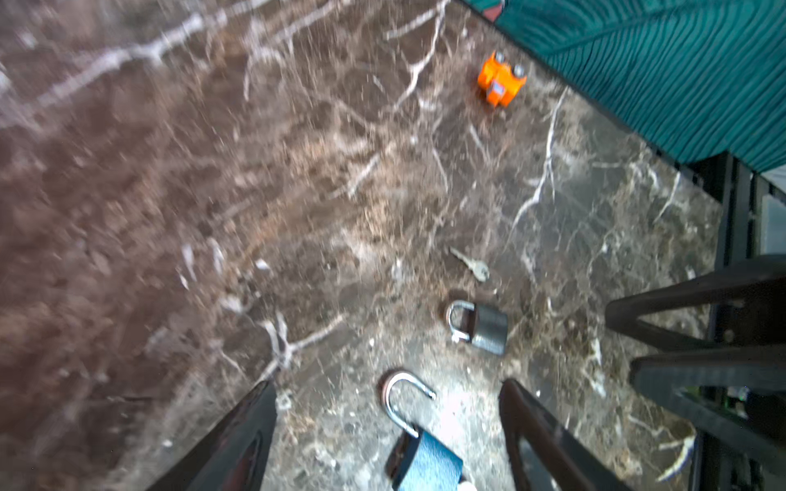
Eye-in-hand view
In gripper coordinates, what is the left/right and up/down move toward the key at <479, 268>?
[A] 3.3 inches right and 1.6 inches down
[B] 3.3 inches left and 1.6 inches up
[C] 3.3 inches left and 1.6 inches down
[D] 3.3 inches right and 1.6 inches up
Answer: [A]
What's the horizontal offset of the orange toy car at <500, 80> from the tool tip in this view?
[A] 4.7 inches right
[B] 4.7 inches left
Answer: [A]
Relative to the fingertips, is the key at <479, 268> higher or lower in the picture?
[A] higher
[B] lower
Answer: [A]
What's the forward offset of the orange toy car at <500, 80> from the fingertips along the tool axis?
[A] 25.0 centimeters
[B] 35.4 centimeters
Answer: [A]
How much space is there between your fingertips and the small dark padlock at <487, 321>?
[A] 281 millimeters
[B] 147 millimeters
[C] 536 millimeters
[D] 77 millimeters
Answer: [B]
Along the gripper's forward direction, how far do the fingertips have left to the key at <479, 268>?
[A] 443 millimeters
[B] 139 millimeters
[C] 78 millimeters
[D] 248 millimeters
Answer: [B]
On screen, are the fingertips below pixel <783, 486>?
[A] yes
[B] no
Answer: [B]
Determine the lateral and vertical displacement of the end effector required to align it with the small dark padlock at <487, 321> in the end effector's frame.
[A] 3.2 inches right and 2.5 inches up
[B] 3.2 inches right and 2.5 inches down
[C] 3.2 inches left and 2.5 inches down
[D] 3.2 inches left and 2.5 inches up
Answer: [B]
